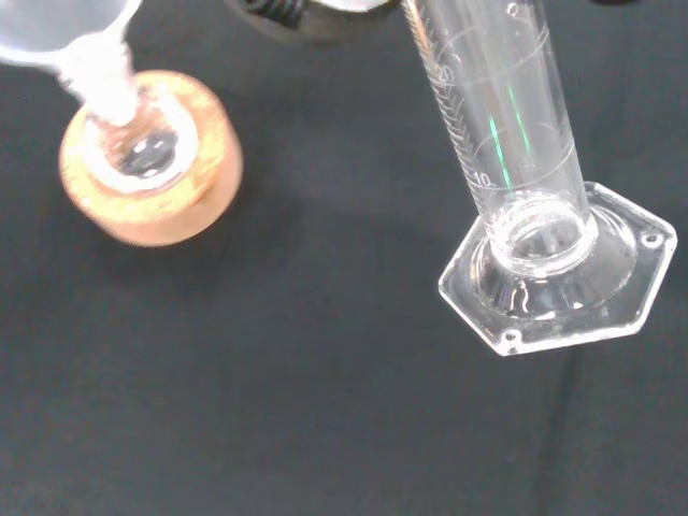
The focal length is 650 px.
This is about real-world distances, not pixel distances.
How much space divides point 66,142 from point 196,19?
115mm

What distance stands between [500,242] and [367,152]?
0.378ft

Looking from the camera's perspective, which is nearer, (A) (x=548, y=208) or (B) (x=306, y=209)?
(A) (x=548, y=208)

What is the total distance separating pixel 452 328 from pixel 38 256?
0.208 meters

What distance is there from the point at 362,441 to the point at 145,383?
10.4 centimetres

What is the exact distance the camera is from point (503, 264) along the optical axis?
250 mm

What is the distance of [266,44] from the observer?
364 mm

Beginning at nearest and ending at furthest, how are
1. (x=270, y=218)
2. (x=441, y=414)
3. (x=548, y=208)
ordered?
(x=548, y=208), (x=441, y=414), (x=270, y=218)

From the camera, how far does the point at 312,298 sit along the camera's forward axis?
31.6cm

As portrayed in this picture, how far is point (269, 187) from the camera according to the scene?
0.336 metres

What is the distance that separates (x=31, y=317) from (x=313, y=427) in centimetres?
14.8

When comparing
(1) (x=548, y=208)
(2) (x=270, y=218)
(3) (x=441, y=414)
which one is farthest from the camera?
(2) (x=270, y=218)

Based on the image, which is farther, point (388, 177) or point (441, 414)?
point (388, 177)

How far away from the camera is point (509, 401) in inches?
11.58

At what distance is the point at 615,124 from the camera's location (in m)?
0.334

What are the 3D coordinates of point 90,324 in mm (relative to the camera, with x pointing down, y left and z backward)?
(31, 124, -319)

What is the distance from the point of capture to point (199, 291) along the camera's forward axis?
0.321m

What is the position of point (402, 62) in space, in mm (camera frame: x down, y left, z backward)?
(-106, -30, -354)

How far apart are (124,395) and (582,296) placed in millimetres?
206

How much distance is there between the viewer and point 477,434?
290 millimetres

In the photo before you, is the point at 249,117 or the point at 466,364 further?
the point at 249,117

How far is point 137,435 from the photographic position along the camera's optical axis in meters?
0.300

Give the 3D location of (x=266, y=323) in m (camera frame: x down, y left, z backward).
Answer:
(0.031, 0.039, -0.314)
